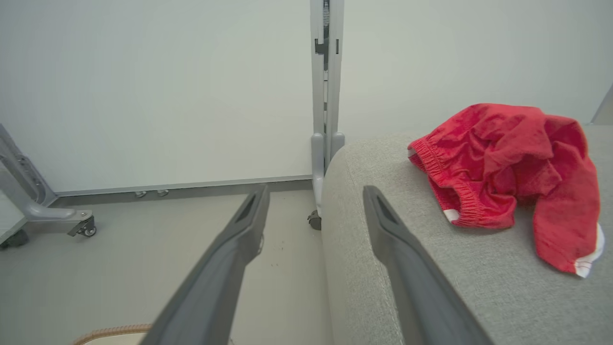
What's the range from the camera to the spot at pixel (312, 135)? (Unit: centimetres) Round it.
Somewhere near 75 cm.
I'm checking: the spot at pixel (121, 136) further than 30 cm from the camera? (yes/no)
yes
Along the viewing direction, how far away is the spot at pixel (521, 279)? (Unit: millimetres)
It's roughly 196 mm from the lens.
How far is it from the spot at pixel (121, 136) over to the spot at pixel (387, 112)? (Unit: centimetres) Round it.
Approximately 83 cm.
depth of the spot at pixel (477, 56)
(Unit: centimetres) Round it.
I'd estimate 65 cm.
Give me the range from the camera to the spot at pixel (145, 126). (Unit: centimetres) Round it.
About 70 cm from the camera.
